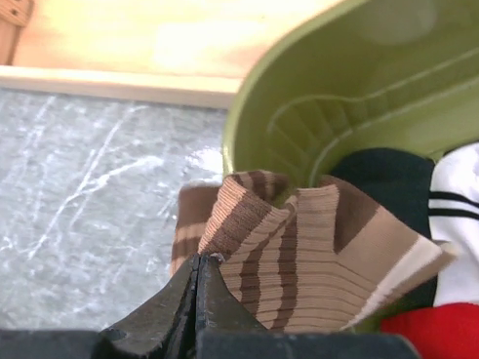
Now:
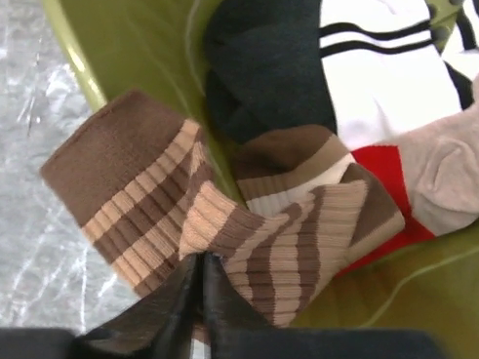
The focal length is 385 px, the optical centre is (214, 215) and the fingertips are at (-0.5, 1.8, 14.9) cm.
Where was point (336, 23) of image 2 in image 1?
[445, 192]
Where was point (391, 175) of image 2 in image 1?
out of view
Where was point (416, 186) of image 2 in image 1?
out of view
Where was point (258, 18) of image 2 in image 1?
[374, 173]
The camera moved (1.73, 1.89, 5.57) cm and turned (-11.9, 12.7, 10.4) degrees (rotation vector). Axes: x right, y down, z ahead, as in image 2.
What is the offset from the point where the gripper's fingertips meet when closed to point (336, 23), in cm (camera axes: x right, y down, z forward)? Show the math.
Same point in image 1: (445, 192)
Lens distortion: small
Corrected for the turn = (445, 192) rotated by (11.9, -12.7, -10.4) degrees = (334, 84)
Parallax in y = 84 − 23 = 61 px
Pixels from centre = 84 − 215 = -131 px
Depth = (focal length × move down − pixels from centre × move ahead) ÷ parallax = (385 × 1.89 − (-131) × 5.57) ÷ 61 = (727.65 − (-729.67)) ÷ 61 = 1457.32 ÷ 61 = 23.9 cm
Right of the camera ≈ 7.7 cm
Down from the camera ≈ -12.1 cm
From the fingertips = (right, down, depth) − fingertips = (7.7, -12.1, 23.9) − (-0.5, 1.8, 14.9) = (8.2, -13.9, 9.0) cm
Would closing now pinch that exact spot? no
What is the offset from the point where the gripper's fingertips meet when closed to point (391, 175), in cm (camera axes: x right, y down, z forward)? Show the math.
Same point in image 1: out of view, so can't triangulate
Estimated depth ≈ 24.0 cm
Right of the camera ≈ 11.2 cm
Down from the camera ≈ -2.6 cm
From the fingertips = (right, down, depth) − fingertips = (11.2, -2.6, 24.0) − (-0.5, 1.8, 14.9) = (11.7, -4.4, 9.1) cm
Would closing now pinch that exact spot? no
